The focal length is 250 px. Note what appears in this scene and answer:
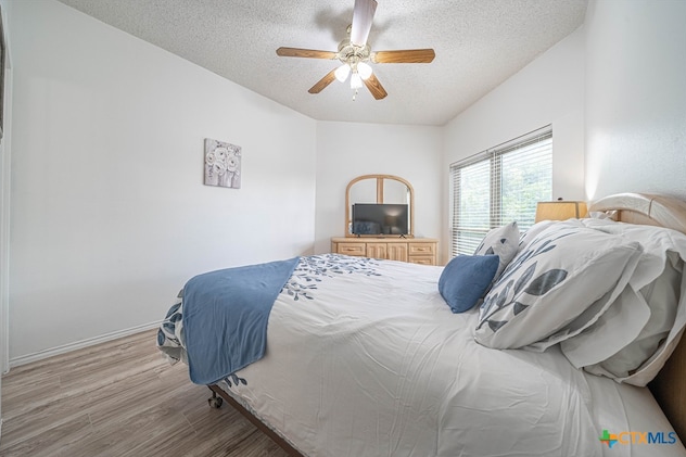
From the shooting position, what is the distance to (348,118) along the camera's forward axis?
3.98 metres

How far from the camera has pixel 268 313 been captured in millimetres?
1071

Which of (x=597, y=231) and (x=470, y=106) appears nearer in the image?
(x=597, y=231)

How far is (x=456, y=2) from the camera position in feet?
6.05

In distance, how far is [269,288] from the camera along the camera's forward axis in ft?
4.19

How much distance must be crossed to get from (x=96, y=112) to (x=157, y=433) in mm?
2401

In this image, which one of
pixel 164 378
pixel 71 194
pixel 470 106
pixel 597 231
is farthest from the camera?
pixel 470 106

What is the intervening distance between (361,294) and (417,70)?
2525 millimetres

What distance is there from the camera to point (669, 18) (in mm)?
995

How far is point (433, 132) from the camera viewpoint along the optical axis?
163 inches

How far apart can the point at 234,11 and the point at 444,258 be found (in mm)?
3940

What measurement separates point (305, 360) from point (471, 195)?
3455mm

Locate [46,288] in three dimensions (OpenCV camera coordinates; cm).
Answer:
(-220, 44, 189)

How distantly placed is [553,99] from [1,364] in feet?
15.2

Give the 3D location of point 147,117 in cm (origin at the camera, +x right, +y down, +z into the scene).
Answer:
(-181, -102, 237)

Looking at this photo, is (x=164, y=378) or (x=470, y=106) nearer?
(x=164, y=378)

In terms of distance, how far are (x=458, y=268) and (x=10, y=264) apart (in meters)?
2.89

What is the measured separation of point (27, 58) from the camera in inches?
71.7

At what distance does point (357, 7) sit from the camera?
63.5 inches

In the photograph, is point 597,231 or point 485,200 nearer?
point 597,231

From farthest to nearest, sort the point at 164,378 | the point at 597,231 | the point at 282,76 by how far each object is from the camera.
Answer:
the point at 282,76 > the point at 164,378 > the point at 597,231

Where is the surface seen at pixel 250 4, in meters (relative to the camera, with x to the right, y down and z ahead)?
(-0.70, -1.69, 1.94)

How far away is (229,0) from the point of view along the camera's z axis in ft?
6.24
